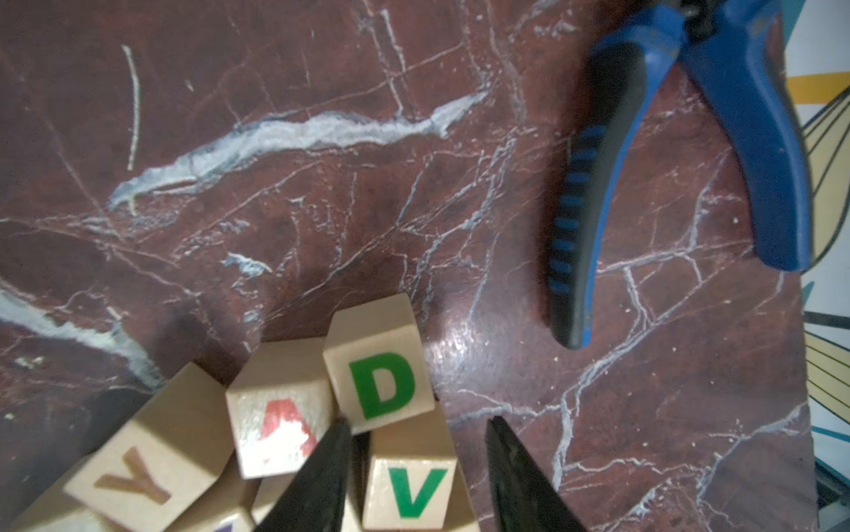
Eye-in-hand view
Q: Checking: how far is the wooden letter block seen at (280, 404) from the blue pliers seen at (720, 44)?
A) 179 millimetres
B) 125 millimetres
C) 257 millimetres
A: A
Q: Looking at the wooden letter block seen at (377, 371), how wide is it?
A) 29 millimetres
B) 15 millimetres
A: A
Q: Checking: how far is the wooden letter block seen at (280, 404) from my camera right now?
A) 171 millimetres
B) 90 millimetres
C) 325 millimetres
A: B
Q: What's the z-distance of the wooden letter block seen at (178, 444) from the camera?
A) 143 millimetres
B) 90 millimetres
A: B
